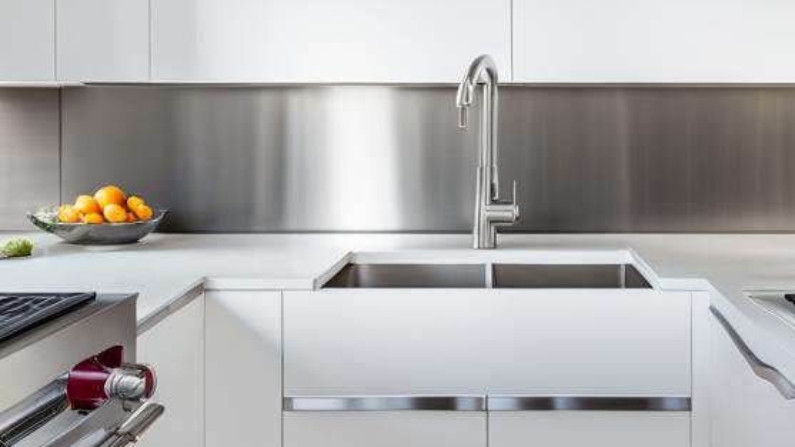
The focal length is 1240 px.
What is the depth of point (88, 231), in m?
3.057
